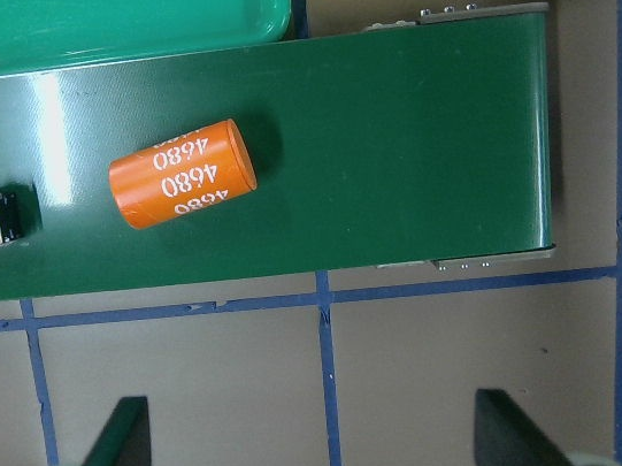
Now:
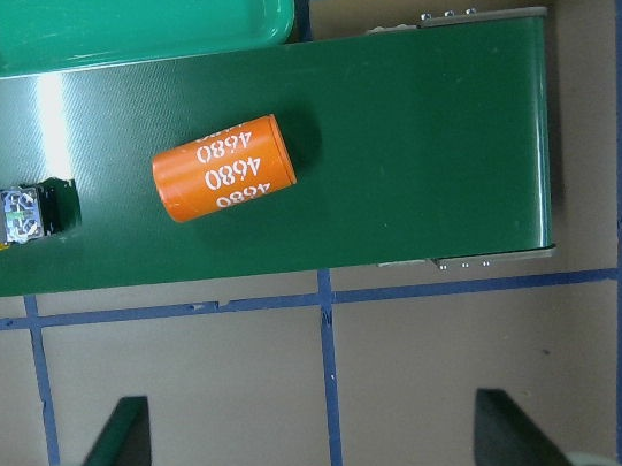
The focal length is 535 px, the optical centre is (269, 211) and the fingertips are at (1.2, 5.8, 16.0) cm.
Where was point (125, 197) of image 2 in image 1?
[89, 203]
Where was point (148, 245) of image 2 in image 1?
[111, 252]
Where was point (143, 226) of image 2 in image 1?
[105, 232]
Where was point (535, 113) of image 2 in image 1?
[534, 111]
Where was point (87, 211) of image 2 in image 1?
[49, 217]
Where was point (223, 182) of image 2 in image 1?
[180, 189]
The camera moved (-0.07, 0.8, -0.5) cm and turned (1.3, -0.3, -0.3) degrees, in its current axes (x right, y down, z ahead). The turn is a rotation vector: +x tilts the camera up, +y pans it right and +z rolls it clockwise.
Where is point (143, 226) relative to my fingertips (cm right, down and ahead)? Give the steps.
In image 1: (105, 232)
Lens distortion: too large to triangulate
Depth: about 36.3 cm
Right of the camera = (x - centre x) * depth / focal length = (143 - 269) * 36.3 / 535 = -8.5 cm
Down from the camera = (y - centre y) * depth / focal length = (226 - 211) * 36.3 / 535 = 1.0 cm
Offset = (right, down, depth) - fingertips = (-8.5, 1.0, 36.3) - (1.2, 5.8, 16.0) = (-9.7, -4.8, 20.3) cm
Between the fingers? no
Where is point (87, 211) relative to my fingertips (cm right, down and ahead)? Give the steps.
In image 1: (49, 217)
Lens distortion: too large to triangulate
Depth: about 36.4 cm
Right of the camera = (x - centre x) * depth / focal length = (87 - 269) * 36.4 / 535 = -12.4 cm
Down from the camera = (y - centre y) * depth / focal length = (211 - 211) * 36.4 / 535 = 0.0 cm
Offset = (right, down, depth) - fingertips = (-12.4, 0.0, 36.4) - (1.2, 5.8, 16.0) = (-13.6, -5.8, 20.4) cm
Between the fingers? no
